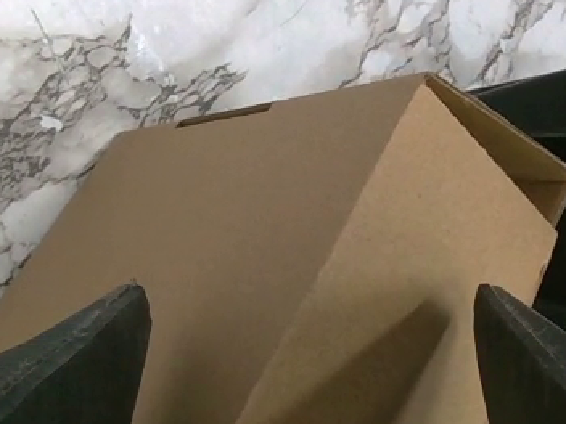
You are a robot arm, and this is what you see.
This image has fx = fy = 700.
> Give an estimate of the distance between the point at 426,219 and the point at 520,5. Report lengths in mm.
349mm
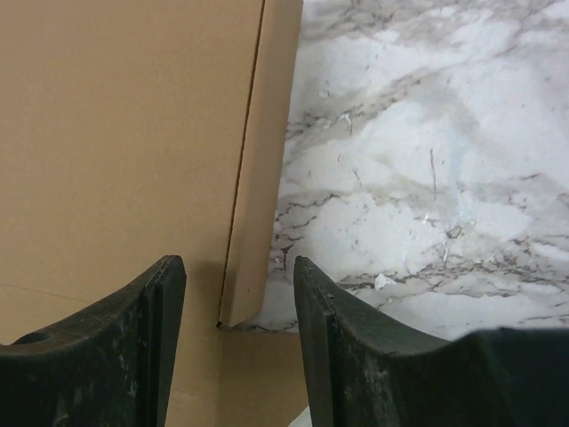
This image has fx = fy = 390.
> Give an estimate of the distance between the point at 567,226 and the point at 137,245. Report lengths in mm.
201mm
